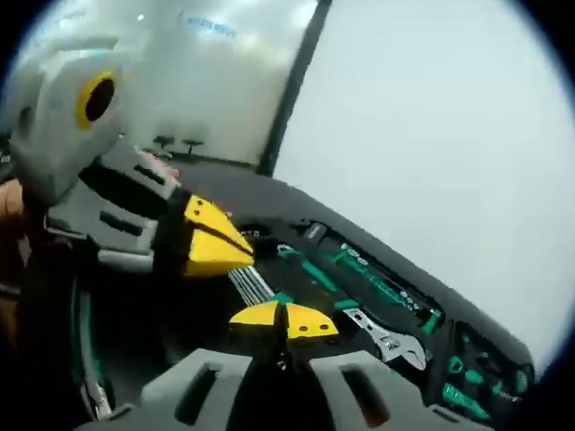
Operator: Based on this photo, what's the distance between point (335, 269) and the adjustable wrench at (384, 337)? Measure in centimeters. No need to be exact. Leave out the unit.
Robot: 10
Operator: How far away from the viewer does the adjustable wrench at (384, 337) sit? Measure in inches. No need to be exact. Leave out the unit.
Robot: 5
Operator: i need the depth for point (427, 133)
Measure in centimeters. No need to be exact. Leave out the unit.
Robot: 38
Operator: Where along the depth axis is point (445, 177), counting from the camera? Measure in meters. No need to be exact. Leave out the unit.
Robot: 0.36
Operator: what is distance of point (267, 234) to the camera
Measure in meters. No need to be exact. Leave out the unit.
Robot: 0.24
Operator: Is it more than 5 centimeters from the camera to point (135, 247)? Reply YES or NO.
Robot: YES
